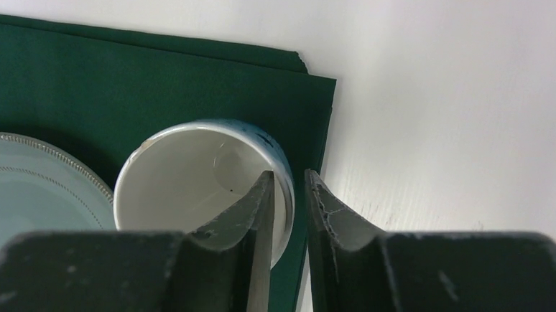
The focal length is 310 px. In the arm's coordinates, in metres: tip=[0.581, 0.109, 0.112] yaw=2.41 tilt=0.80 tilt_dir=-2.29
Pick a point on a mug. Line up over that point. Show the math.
Mug: pixel (193, 168)
Spot straight below the gripper: (292, 153)
Offset right in the picture: about -0.060 m
Offset up in the picture: about -0.004 m
Picture right, in the arm's axes = (cos(yaw), sin(yaw)) = (cos(2.41), sin(2.41)) = (-0.744, 0.668)
Picture up, in the arm's axes = (-sin(yaw), cos(yaw)) = (-0.668, -0.744)
Move = offset right * picture right + offset up * picture up = -0.060 * (-0.744, 0.668) + (-0.004) * (-0.668, -0.744) = (0.047, -0.037) m
New position = tip + move = (0.581, 0.109) + (0.047, -0.037) = (0.628, 0.072) m
Distance to move = sqrt(0.047^2 + (-0.037)^2) = 0.060 m
Lined up to begin with (within 0.02 m)? 0.060 >= 0.02, so no
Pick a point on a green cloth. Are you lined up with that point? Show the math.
Green cloth: pixel (93, 86)
Spot straight below the gripper: (292, 153)
Offset right in the picture: about -0.154 m
Offset up in the picture: about 0.051 m
Picture right, in the arm's axes = (cos(yaw), sin(yaw)) = (cos(2.41), sin(2.41)) = (-0.744, 0.668)
Picture up, in the arm's axes = (-sin(yaw), cos(yaw)) = (-0.668, -0.744)
Move = offset right * picture right + offset up * picture up = -0.154 * (-0.744, 0.668) + 0.051 * (-0.668, -0.744) = (0.081, -0.141) m
New position = tip + move = (0.581, 0.109) + (0.081, -0.141) = (0.662, -0.032) m
Distance to move = sqrt(0.081^2 + (-0.141)^2) = 0.163 m
Lined up (within 0.02 m)? 0.163 >= 0.02, so no
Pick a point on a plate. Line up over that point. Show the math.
Plate: pixel (49, 195)
Spot straight below the gripper: (292, 153)
Offset right in the picture: about -0.192 m
Offset up in the picture: about -0.034 m
Picture right, in the arm's axes = (cos(yaw), sin(yaw)) = (cos(2.41), sin(2.41)) = (-0.744, 0.668)
Picture up, in the arm's axes = (-sin(yaw), cos(yaw)) = (-0.668, -0.744)
Move = offset right * picture right + offset up * picture up = -0.192 * (-0.744, 0.668) + (-0.034) * (-0.668, -0.744) = (0.166, -0.103) m
New position = tip + move = (0.581, 0.109) + (0.166, -0.103) = (0.747, 0.006) m
Distance to move = sqrt(0.166^2 + (-0.103)^2) = 0.195 m
Lined up to begin with (within 0.02 m)? 0.195 >= 0.02, so no
